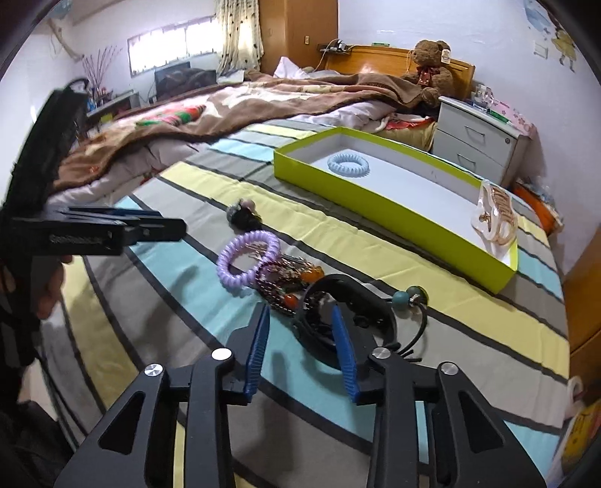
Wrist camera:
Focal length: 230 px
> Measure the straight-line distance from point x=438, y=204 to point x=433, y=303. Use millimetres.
143 mm
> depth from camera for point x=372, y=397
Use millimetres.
63 mm
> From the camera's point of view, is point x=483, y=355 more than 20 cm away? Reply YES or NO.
NO
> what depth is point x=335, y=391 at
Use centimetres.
11.5 cm
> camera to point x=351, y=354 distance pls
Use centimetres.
7.8 cm
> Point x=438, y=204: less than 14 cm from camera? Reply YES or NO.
NO
